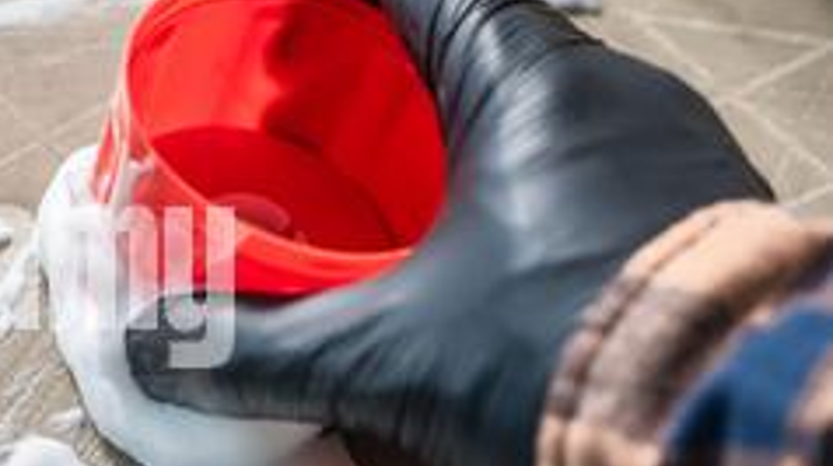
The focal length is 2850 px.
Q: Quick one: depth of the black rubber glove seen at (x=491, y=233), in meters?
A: approximately 0.624 m
